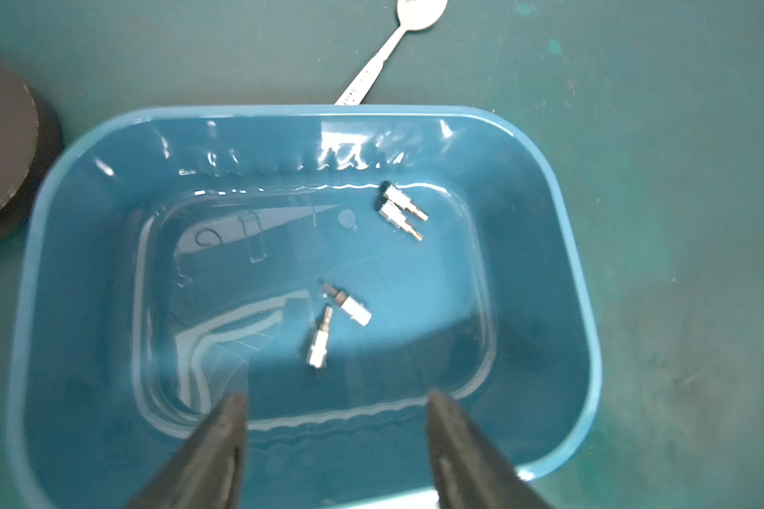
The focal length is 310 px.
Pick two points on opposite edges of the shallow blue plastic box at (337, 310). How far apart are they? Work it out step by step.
True size ≈ 23.7 cm
Edge pixels: (17, 312), (590, 310)
Size in pixels = √((590 − 17)² + (312 − 310)²) = 573 px
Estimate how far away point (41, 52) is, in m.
0.201
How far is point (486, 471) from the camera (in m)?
0.064
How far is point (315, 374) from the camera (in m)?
0.178
